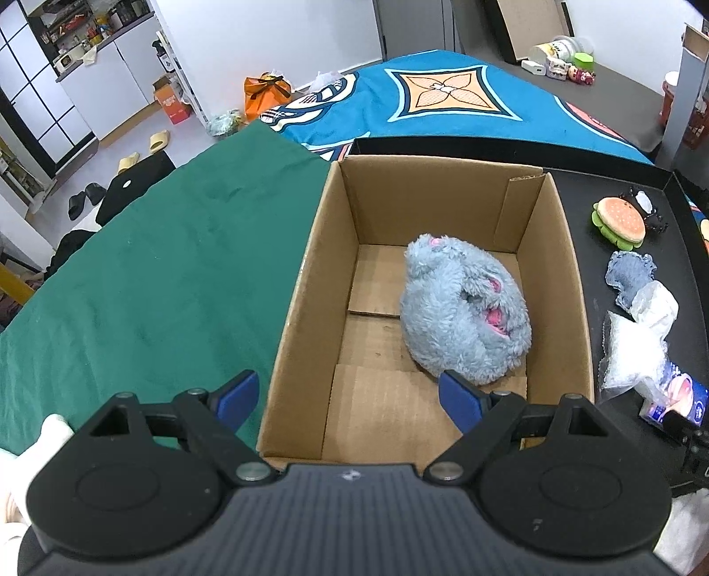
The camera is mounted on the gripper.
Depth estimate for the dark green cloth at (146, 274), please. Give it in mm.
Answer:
About 367mm
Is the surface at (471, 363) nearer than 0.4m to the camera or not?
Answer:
Yes
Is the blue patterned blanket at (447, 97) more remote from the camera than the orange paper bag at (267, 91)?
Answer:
No
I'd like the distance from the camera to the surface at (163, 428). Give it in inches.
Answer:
About 3.2in
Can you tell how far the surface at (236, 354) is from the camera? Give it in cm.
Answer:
About 28.5cm
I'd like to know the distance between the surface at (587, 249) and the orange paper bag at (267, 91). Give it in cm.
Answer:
About 125.8cm
